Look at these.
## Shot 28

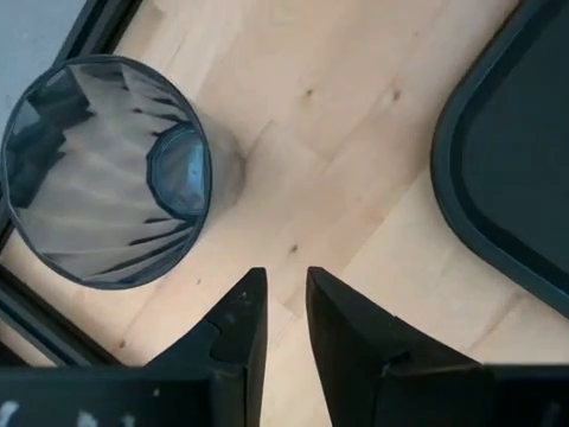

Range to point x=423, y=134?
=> The depth is 23.2 cm.
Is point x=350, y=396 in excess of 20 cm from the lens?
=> no
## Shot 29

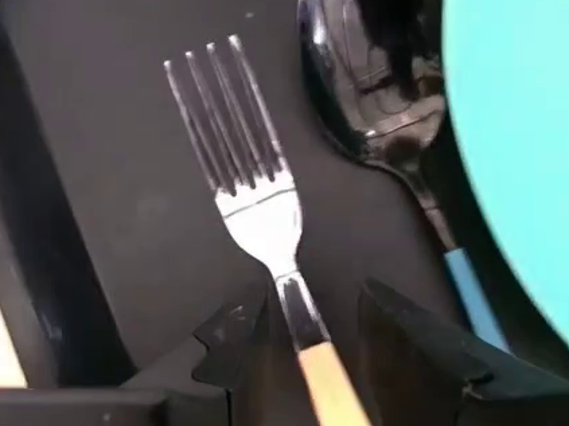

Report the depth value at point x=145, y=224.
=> Point x=145, y=224 sits about 14.2 cm away.
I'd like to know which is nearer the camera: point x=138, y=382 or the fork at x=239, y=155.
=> Looks like point x=138, y=382.
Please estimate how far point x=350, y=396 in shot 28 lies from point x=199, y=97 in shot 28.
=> About 21.3 cm apart.
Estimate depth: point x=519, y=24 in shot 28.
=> 20.5 cm, roughly.
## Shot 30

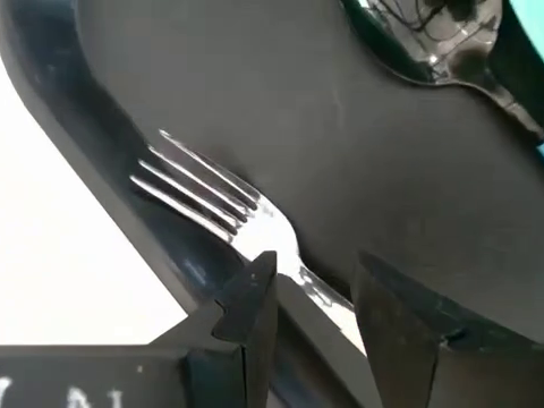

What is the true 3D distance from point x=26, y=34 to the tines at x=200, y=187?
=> Somewhere around 9.2 cm.
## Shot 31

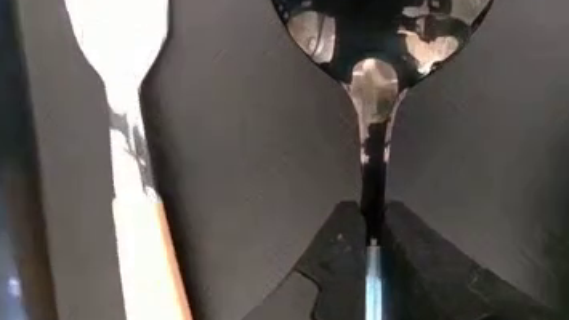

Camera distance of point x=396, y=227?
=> Around 8.7 cm.
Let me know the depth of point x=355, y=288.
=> That's 6.7 cm.
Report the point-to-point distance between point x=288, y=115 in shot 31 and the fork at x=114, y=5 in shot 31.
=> Somewhere around 4.9 cm.
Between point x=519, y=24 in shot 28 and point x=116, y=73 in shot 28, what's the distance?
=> Roughly 20.0 cm.
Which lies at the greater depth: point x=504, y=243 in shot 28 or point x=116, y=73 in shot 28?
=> Point x=504, y=243 in shot 28, it's more distant.
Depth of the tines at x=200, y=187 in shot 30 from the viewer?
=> 15.0 cm or so.
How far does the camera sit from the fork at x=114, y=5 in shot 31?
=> 12.4 cm or so.
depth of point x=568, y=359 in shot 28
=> Estimated at 23.8 cm.
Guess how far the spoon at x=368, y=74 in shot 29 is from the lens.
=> It's roughly 12.9 cm from the lens.
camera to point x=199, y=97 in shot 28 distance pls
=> Approximately 24.5 cm.
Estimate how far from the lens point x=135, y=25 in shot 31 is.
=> The depth is 12.5 cm.
